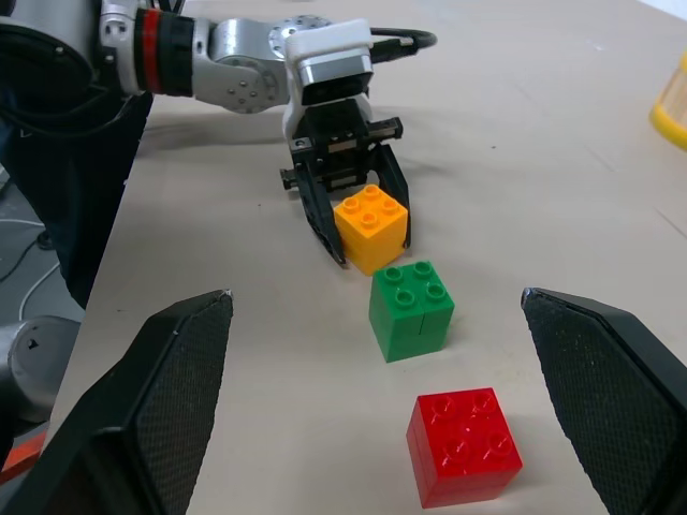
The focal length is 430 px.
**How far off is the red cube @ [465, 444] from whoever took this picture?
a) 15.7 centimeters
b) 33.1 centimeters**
a

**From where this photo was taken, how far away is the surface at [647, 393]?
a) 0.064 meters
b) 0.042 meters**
a

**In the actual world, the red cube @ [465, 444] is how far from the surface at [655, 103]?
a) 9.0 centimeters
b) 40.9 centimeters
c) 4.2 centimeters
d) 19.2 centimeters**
b

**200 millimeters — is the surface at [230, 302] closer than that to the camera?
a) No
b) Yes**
b

